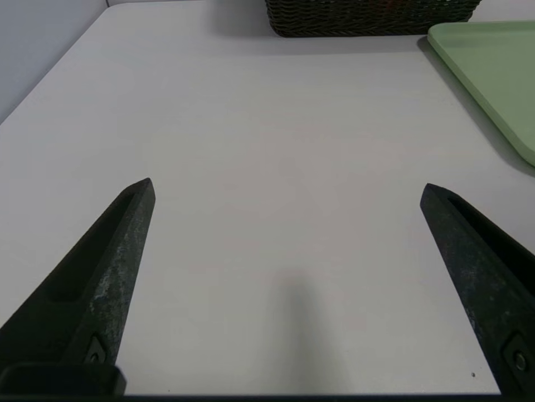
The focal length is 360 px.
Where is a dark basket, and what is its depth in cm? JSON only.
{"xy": [300, 17], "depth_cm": 41.0}
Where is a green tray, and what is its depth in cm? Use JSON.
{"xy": [533, 67], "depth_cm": 35.7}
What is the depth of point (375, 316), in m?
0.19
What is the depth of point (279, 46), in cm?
41.9
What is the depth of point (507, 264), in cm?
8.5
